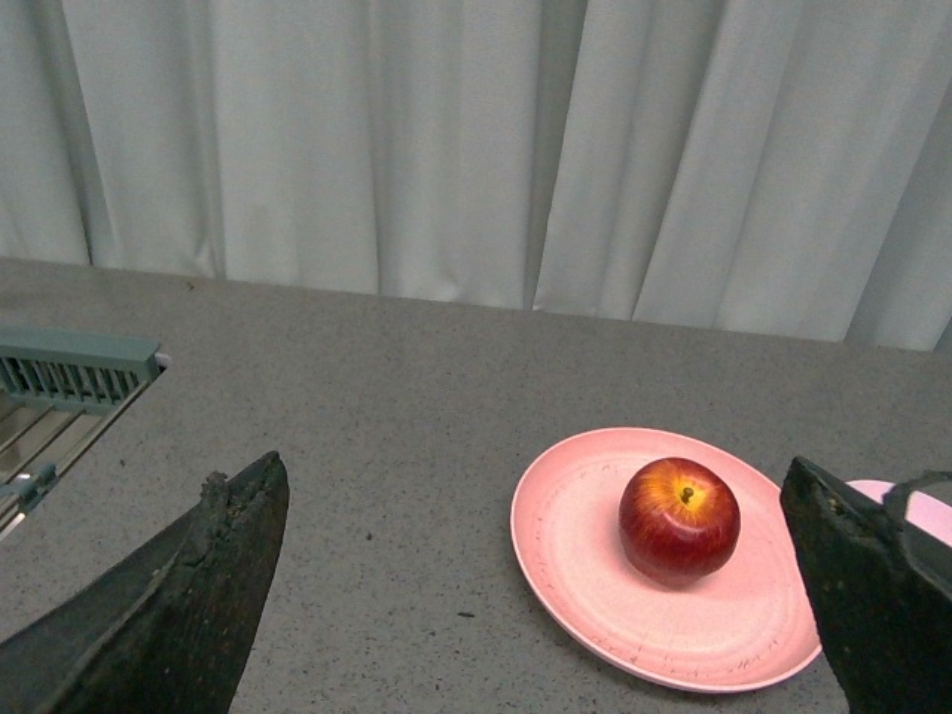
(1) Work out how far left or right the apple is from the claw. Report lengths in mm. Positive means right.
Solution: 123
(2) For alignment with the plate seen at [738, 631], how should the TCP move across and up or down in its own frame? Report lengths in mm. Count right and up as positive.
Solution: (162, -276)
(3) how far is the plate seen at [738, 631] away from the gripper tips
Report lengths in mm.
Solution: 362
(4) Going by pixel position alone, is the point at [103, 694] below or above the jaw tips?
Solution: below
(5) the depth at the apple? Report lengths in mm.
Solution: 386
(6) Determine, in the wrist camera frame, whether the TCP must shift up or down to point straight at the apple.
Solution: down
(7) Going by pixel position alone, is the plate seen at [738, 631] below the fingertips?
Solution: yes
